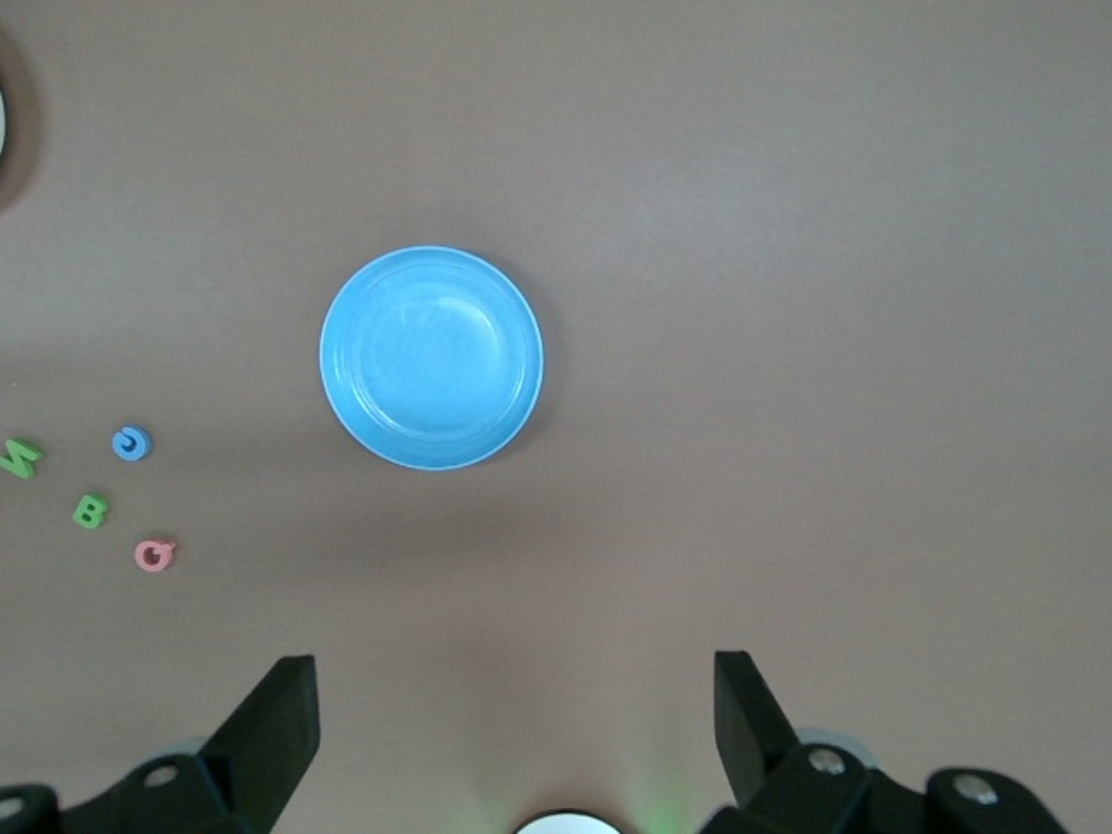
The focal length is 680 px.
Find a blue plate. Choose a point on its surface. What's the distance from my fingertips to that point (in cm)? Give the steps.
Where the fingertips would meet: at (515, 664), depth ≈ 16.4 cm
Blue plate: at (430, 339), depth ≈ 61.0 cm
Forward = object depth − fingertip depth = 61.0 − 16.4 = 44.6 cm
Right of the fingertips ≈ -10.7 cm
Down from the fingertips ≈ -13.2 cm
Straight-line distance = √(forward² + right² + down²) = √(44.6² + (-10.7)² + (-13.2)²) = 47.7 cm
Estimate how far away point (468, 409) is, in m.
0.62
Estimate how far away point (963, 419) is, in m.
0.61
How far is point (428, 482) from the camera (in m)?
0.64
